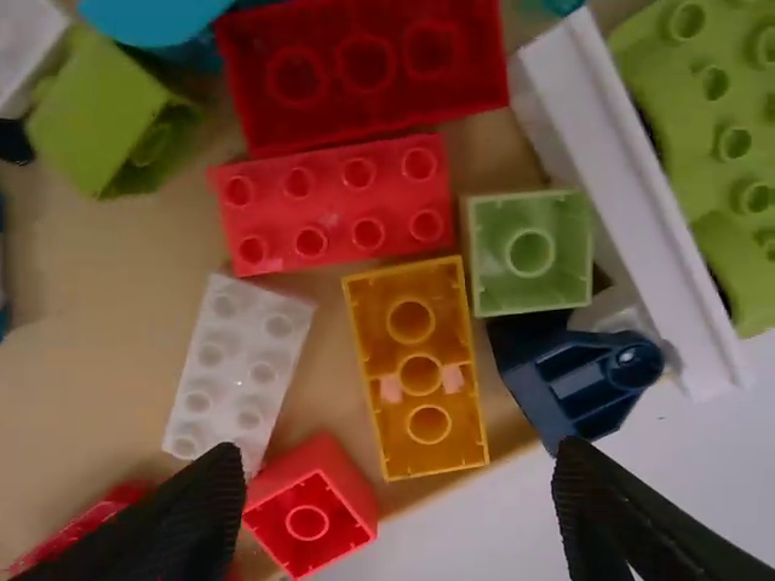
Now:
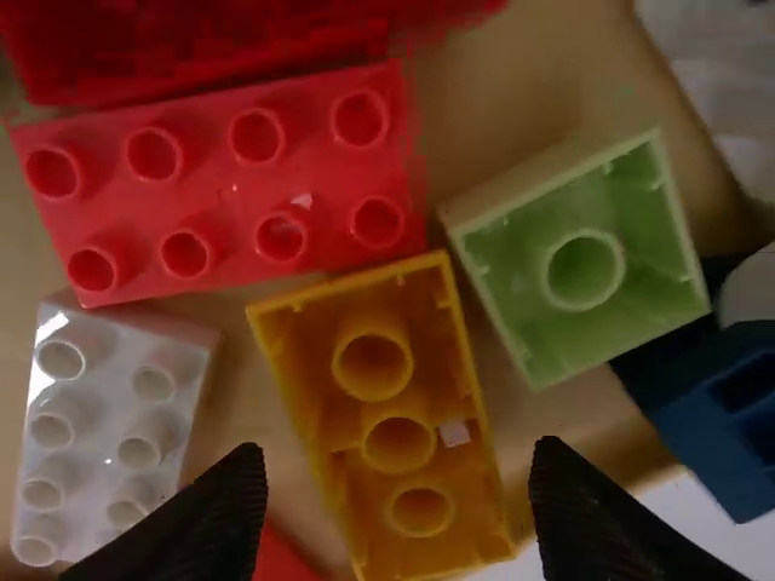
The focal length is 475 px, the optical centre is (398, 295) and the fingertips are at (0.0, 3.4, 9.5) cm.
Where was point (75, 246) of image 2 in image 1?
[245, 235]
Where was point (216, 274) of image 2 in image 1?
[327, 255]
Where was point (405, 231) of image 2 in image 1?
[442, 233]
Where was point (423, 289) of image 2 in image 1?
[444, 276]
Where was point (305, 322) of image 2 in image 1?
[373, 292]
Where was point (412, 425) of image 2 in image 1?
[429, 362]
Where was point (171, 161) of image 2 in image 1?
[308, 186]
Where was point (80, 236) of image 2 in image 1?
[248, 229]
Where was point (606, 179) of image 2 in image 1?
[554, 206]
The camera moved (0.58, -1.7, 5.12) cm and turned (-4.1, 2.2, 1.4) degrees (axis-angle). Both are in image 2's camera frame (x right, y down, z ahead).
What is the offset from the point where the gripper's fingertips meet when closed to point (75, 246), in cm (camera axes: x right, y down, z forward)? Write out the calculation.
In image 1: (245, 235)
Lens distortion: small
Corrected for the turn = (245, 235) rotated by (4.1, -2.2, -1.4) degrees = (221, 203)
Shift in x = 221 - 75 = 146 px
Pixels from centre = 221 - 398 = -177 px
Depth = (focal length * move right - pixels from centre * move ahead) / shift = (475 * 0.58 - (-177) * 5.12) / 146 = (275.5 - (-906.24)) / 146 = 1181.74 / 146 = 8.1 cm
Right of the camera = (x - centre x) * depth / focal length = (75 - 398) * 8.1 / 475 = -5.5 cm
Down from the camera = (y - centre y) * depth / focal length = (246 - 295) * 8.1 / 475 = -0.8 cm
Offset = (right, down, depth) - fingertips = (-5.5, -0.8, 8.1) - (0.0, 3.4, 9.5) = (-5.5, -4.2, -1.4) cm
Between the fingers? no
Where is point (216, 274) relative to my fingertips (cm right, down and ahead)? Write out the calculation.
In image 1: (327, 255)
Lens distortion: small
Corrected for the turn = (327, 255) rotated by (4.1, -2.2, -1.4) degrees = (306, 222)
Shift in x = 306 - 216 = 90 px
Pixels from centre = 306 - 398 = -92 px
Depth = (focal length * move right - pixels from centre * move ahead) / shift = (475 * 0.58 - (-92) * 5.12) / 90 = (275.5 - (-471.04)) / 90 = 746.54 / 90 = 8.3 cm
Right of the camera = (x - centre x) * depth / focal length = (216 - 398) * 8.3 / 475 = -3.2 cm
Down from the camera = (y - centre y) * depth / focal length = (274 - 295) * 8.3 / 475 = -0.4 cm
Offset = (right, down, depth) - fingertips = (-3.2, -0.4, 8.3) - (0.0, 3.4, 9.5) = (-3.2, -3.8, -1.2) cm
Between the fingers? no
